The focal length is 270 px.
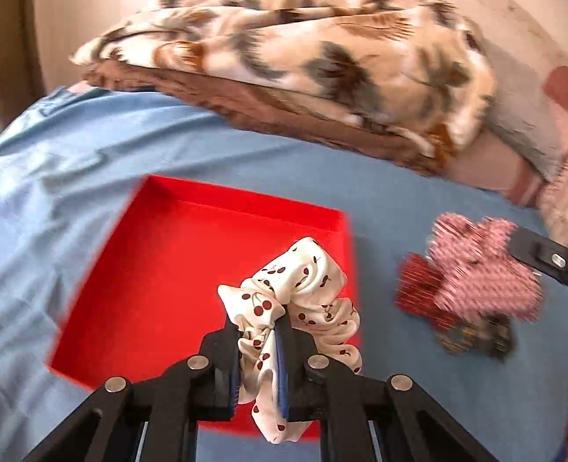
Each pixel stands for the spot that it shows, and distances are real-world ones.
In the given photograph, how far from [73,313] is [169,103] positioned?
0.411 m

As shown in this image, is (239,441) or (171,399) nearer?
(171,399)

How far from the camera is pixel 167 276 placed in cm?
23.9

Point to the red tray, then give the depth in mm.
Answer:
[173,261], 251 mm

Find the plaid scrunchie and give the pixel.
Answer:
(480, 270)

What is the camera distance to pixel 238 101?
1.465 feet

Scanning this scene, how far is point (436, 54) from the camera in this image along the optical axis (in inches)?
13.73

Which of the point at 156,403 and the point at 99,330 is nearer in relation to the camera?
the point at 156,403

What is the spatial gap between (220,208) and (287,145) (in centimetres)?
20.0

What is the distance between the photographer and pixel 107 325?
0.625 feet

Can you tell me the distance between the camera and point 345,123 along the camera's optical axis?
446 millimetres

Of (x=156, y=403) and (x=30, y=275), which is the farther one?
(x=30, y=275)

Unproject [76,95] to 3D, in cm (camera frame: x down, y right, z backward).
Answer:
(-31.5, -45.7, -41.7)

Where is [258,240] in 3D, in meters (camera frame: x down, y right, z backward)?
(0.010, -0.028, -0.292)

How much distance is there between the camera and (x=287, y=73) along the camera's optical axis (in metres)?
0.381

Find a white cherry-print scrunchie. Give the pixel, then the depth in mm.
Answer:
(305, 288), 117 mm

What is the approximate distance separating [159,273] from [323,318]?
0.608 ft

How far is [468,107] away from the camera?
1.268ft

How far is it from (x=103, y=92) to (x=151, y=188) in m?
0.377

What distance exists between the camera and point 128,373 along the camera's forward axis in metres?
0.171
